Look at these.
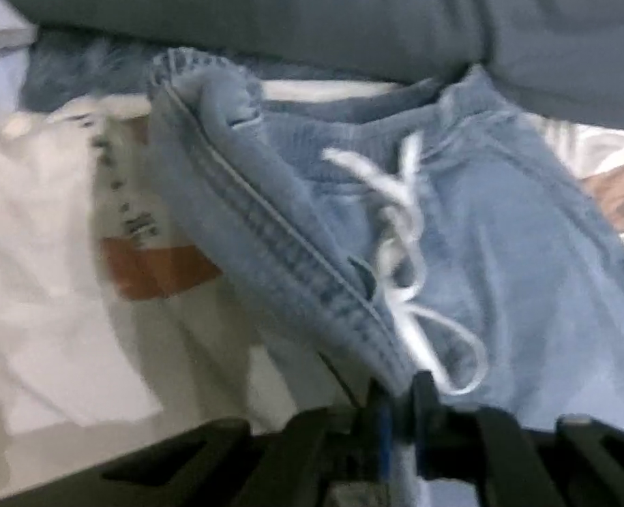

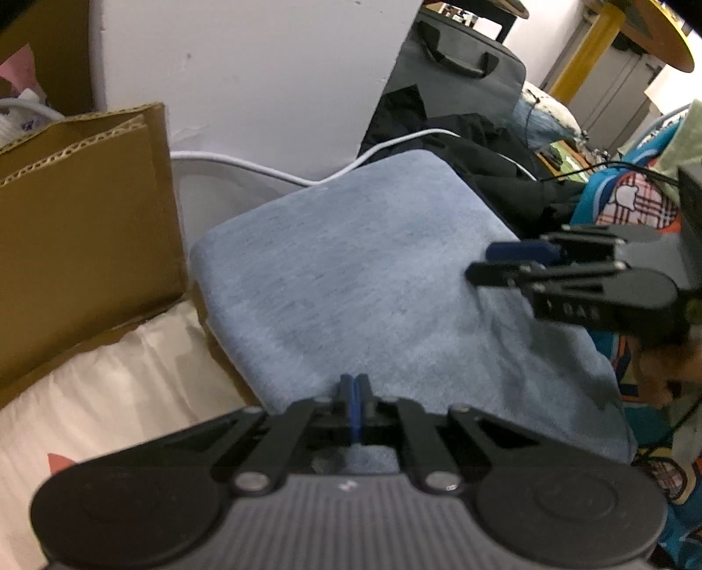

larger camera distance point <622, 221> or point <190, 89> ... point <622, 221>
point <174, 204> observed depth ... 7 inches
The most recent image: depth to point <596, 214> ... 9 inches
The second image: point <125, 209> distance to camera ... 6 inches
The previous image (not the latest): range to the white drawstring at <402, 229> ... 13 inches
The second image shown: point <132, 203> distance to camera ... 6 inches
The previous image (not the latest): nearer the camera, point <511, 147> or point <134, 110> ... point <134, 110>
